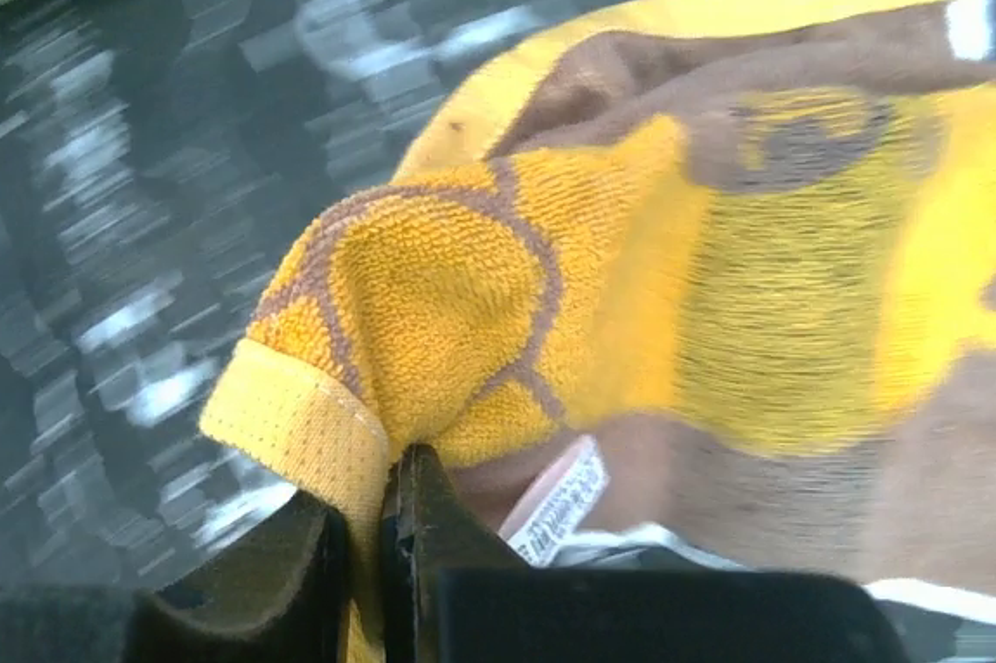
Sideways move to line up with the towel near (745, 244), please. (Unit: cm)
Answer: Should be 7.4 cm to the right.
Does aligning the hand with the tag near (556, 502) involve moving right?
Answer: yes
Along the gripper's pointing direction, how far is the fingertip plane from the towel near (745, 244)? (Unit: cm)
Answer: About 3.2 cm along the axis.
